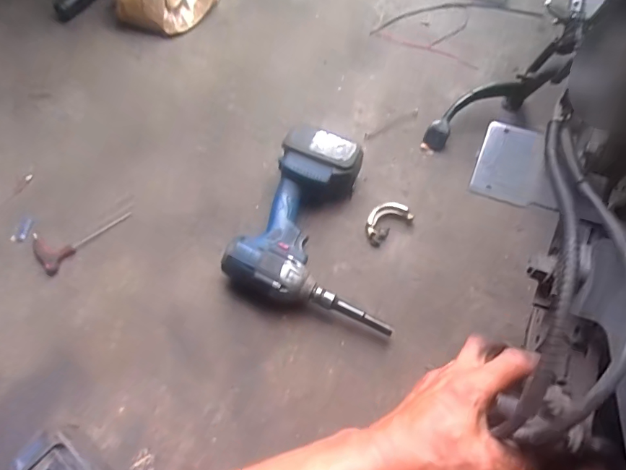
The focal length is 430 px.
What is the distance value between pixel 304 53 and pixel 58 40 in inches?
16.91

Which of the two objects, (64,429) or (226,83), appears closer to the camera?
(64,429)

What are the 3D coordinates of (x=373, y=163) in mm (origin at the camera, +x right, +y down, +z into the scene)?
(96, -113, 684)

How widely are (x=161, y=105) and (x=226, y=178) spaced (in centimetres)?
18.9

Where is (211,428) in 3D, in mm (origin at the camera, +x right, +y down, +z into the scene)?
(-123, 233, 515)

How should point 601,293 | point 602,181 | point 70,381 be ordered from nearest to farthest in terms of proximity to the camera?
point 601,293, point 602,181, point 70,381

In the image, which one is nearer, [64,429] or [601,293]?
[601,293]

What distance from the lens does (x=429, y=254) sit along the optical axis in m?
0.62

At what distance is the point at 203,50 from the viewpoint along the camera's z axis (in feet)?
2.56

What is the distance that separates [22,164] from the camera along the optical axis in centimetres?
67.2

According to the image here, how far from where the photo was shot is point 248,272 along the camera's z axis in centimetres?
54.4

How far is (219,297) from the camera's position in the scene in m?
0.57

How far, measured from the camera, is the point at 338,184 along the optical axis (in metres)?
0.59

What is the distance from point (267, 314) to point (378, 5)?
2.132ft

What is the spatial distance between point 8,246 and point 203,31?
497 mm

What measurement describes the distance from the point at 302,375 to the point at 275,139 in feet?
1.21

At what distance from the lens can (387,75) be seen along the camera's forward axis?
2.509 ft

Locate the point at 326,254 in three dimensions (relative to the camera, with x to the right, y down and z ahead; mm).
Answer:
(20, 29, 617)

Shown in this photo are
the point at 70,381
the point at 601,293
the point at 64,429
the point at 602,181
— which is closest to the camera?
the point at 601,293

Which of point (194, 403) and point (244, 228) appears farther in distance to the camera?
point (244, 228)

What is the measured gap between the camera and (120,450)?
497mm

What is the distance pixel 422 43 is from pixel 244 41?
329 mm

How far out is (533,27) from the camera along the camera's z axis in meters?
0.83
